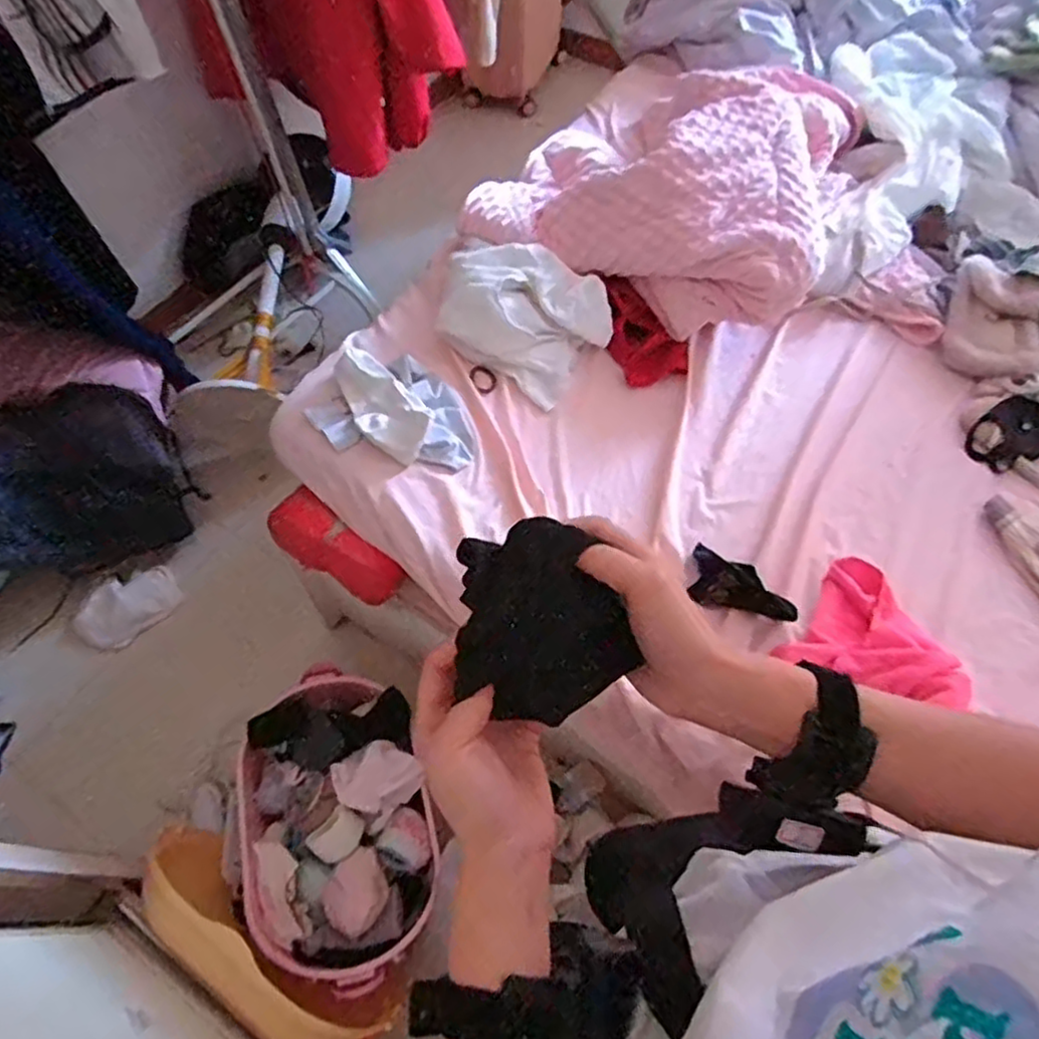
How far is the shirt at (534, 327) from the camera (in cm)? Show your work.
Endpoints: (458, 250), (603, 348)
True size ~ 25.6 cm
Size in the image = sqrt((603 - 458)**2 + (348 - 250)**2) = 175 px
Focal length ~ 690 px
Depth = focal length * true size / size in the image = 690 * 25.6 / 175 = 100.9 cm
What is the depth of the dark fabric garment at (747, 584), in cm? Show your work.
Endpoints: (696, 572), (798, 614)
True size ~ 13.6 cm
Size in the image = sqrt((798 - 696)**2 + (614 - 572)**2) = 110 px
Depth = focal length * true size / size in the image = 690 * 13.6 / 110 = 85.3 cm
